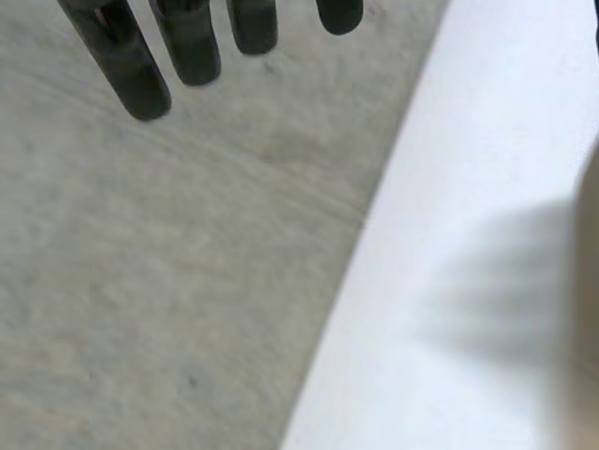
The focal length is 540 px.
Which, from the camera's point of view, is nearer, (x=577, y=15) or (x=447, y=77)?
(x=577, y=15)

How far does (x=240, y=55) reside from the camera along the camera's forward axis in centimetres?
54.3

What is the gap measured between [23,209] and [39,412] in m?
0.173

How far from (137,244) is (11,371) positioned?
0.475ft

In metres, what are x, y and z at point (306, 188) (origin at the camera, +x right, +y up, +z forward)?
(0.008, 0.036, 0.545)

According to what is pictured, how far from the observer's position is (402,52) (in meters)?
0.584

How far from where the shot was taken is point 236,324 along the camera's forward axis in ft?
1.696

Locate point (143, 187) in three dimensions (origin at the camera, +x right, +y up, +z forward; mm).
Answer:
(-142, 34, 510)

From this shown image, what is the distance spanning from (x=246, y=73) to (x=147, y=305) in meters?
0.242

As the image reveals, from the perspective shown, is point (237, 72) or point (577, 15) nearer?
point (577, 15)

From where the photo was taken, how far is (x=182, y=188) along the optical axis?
1.701 ft

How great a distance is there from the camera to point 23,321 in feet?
1.569

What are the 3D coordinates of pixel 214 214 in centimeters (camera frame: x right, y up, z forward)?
(-8.0, 1.0, 52.3)

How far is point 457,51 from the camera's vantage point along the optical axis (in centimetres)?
49.5

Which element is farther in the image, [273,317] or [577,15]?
[273,317]

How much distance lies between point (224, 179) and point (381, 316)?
21.4cm

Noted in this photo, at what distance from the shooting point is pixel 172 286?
1.665ft

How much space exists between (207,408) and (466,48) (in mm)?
404

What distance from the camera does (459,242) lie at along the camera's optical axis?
334 mm

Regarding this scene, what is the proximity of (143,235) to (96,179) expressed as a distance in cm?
6.4

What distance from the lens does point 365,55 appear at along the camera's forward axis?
57.4 cm
